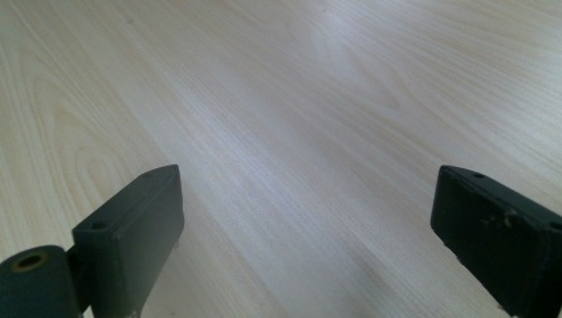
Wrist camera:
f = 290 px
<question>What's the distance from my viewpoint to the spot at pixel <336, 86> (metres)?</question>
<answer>roughly 0.198 m</answer>
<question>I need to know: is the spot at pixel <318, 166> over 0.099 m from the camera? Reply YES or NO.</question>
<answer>YES</answer>
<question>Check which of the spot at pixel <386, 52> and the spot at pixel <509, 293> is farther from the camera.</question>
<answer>the spot at pixel <386, 52></answer>
